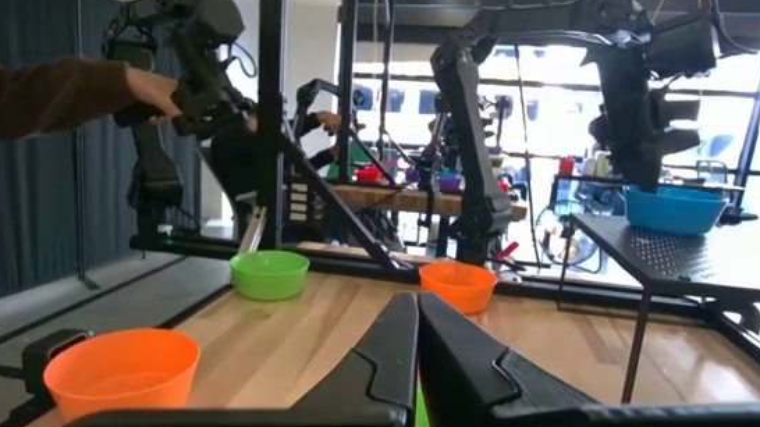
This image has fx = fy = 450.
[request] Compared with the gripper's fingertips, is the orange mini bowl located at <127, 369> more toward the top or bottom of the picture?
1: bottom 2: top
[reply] 1
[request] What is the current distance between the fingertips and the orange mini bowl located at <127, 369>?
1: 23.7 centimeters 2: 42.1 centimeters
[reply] 2
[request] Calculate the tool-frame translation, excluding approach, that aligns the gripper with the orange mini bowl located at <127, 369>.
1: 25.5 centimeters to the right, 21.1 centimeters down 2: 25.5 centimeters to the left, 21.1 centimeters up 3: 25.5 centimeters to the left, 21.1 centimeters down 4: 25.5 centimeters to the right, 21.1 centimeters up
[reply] 3
